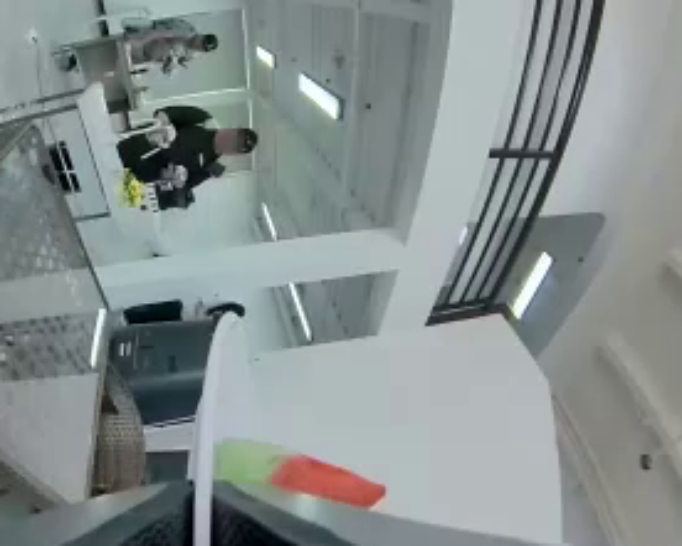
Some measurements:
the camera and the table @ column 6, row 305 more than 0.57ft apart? yes
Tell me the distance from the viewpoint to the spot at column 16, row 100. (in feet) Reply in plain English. Roughly 6.1ft.
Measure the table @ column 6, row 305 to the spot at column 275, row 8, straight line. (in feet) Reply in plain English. 17.6ft or so.
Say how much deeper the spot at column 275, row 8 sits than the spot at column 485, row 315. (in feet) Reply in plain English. Approximately 2.1ft.
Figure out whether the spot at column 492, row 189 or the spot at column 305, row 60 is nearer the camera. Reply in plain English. Pretty sure it's the spot at column 492, row 189.
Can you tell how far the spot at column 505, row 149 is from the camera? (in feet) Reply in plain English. The depth is 8.7ft.
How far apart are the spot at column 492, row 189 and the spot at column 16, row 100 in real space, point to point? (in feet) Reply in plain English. Around 11.7ft.
